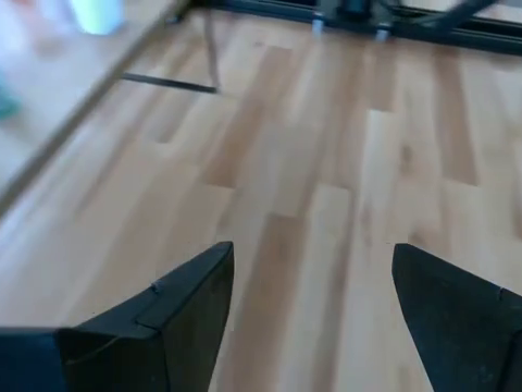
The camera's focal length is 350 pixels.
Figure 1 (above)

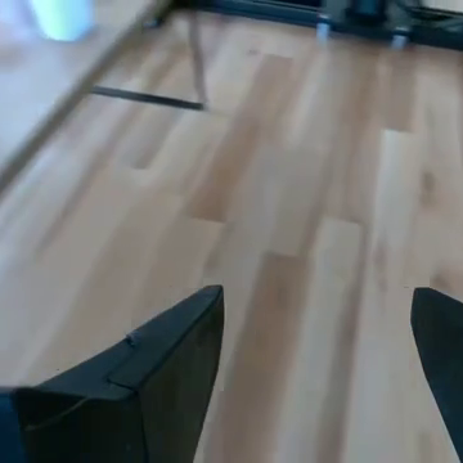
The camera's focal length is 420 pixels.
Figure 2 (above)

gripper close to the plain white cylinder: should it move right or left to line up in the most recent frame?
left

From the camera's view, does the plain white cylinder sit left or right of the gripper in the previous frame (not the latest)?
left

